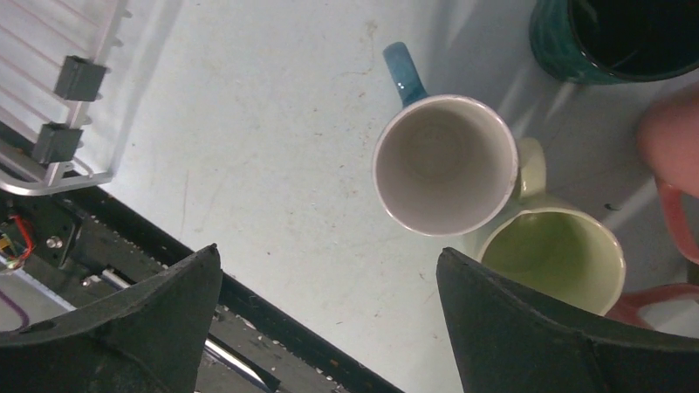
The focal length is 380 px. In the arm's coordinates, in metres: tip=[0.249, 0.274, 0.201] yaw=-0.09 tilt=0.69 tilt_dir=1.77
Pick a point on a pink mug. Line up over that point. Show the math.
Pink mug: pixel (669, 124)
Where the gripper would land: (378, 180)
Offset right in the picture ~ 0.185 m
Offset up in the picture ~ 0.049 m
Picture right, in the arm's axes = (cos(yaw), sin(yaw)) = (cos(-0.09), sin(-0.09)) = (0.996, -0.090)
Picture up, in the arm's axes = (-sin(yaw), cos(yaw)) = (0.090, 0.996)
Move = offset right * picture right + offset up * picture up = 0.185 * (0.996, -0.090) + 0.049 * (0.090, 0.996) = (0.189, 0.032) m
Target = tip + move = (0.249, 0.274) + (0.189, 0.032) = (0.438, 0.306) m
Distance to move = sqrt(0.189**2 + 0.032**2) = 0.192 m
Lined up already (within 0.02 m)? 0.192 >= 0.02, so no
